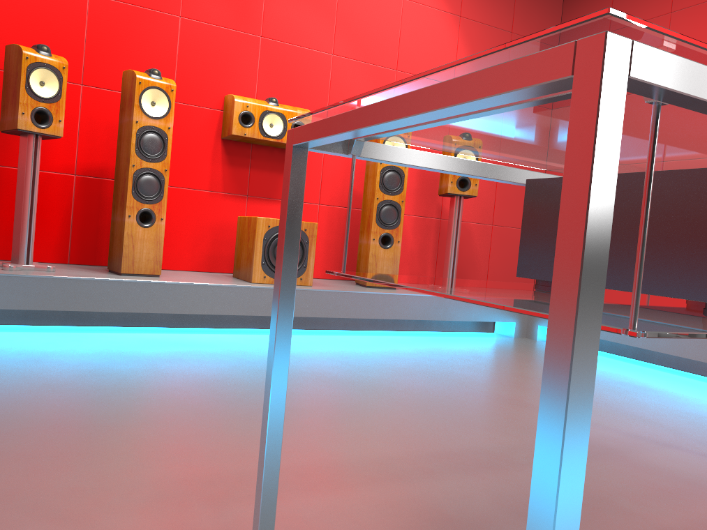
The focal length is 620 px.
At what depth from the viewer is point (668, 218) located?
69cm

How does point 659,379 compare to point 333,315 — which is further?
point 333,315

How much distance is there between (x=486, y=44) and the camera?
4696mm

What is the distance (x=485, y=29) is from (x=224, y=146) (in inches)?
88.5

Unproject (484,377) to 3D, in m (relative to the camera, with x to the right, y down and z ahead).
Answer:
(0.56, 0.48, 2.63)

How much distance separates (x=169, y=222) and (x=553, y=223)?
10.4 ft

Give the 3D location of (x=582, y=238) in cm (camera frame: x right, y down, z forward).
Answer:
(15, -2, 40)

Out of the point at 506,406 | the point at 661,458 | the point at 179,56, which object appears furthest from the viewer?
the point at 179,56

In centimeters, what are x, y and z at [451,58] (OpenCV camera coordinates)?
(73, -152, 456)

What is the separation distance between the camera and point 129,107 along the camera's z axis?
3087 mm

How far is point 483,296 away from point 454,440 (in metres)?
1.16

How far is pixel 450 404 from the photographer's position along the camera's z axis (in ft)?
6.97

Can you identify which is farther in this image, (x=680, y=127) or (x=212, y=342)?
(x=212, y=342)

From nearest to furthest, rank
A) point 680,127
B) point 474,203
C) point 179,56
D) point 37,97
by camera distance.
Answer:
point 680,127
point 37,97
point 179,56
point 474,203

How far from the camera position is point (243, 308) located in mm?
3139

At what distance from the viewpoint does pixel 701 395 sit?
267 centimetres

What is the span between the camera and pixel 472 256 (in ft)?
15.7

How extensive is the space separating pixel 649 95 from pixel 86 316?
2.97 meters

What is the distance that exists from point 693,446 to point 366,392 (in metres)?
1.03

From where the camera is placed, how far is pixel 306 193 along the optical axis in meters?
4.10

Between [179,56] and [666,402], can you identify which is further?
[179,56]

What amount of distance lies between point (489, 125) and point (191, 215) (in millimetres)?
3207

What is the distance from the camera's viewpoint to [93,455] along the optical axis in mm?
1375
